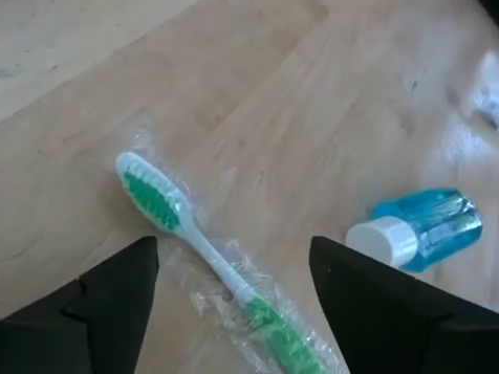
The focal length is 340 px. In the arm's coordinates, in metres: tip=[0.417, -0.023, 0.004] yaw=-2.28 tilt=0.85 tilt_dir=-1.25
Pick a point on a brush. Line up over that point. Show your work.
Brush: pixel (202, 243)
Going straight down, the gripper lands at: (212, 253)
Offset right in the image ~ -0.004 m
Offset up in the image ~ 0.003 m
Image right, in the arm's axes = (cos(yaw), sin(yaw)) = (cos(-2.28), sin(-2.28)) = (-0.651, -0.759)
Image up, in the arm's axes = (-sin(yaw), cos(yaw)) = (0.759, -0.651)
Move = offset right * image right + offset up * image up = -0.004 * (-0.651, -0.759) + 0.003 * (0.759, -0.651) = (0.005, 0.001) m
Target = tip + move = (0.417, -0.023) + (0.005, 0.001) = (0.422, -0.022) m
Distance to move = sqrt(0.005**2 + 0.001**2) = 0.005 m
Already lined up (within 0.02 m)? 0.005 < 0.02, so yes
